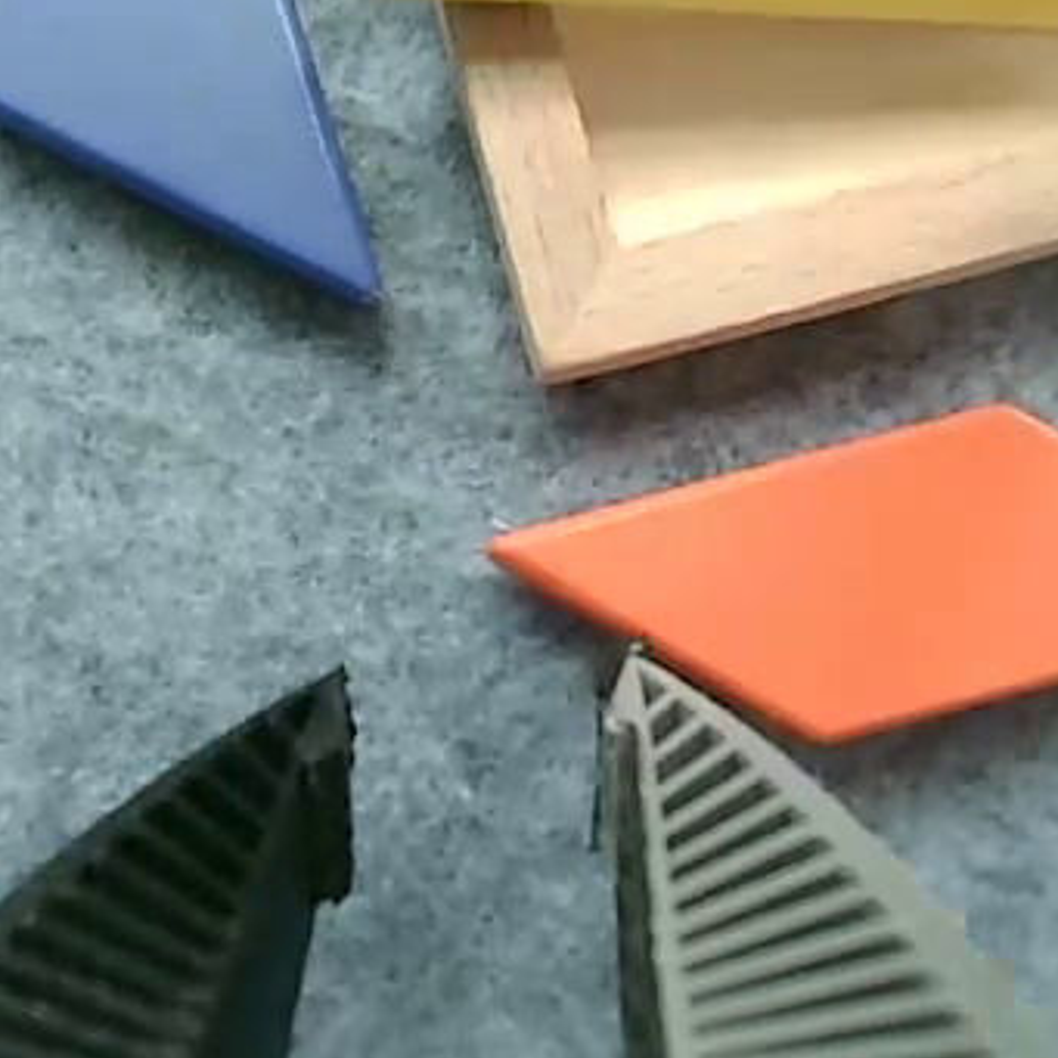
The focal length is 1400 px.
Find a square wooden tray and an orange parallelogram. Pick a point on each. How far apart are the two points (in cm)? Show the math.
Square wooden tray: pixel (705, 178), depth ≈ 13.4 cm
Orange parallelogram: pixel (960, 560), depth ≈ 12.3 cm
Gap across the image ≈ 4.1 cm
Depth gap = 13.4 − 12.3 = 1.1 cm
Total distance = √(gap across the image² + depth gap²) = √(4.1² + 1.1²) = 4.2 cm
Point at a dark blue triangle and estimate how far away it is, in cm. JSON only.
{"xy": [131, 38], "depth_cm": 13.0}
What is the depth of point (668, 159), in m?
0.13
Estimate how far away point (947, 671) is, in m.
0.12
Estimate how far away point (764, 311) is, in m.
0.13
